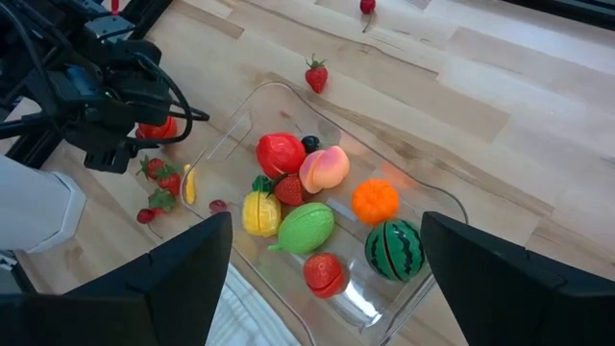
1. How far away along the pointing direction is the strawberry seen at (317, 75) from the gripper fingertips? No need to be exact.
Roughly 14 in.
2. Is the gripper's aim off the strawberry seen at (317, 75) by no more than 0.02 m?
No.
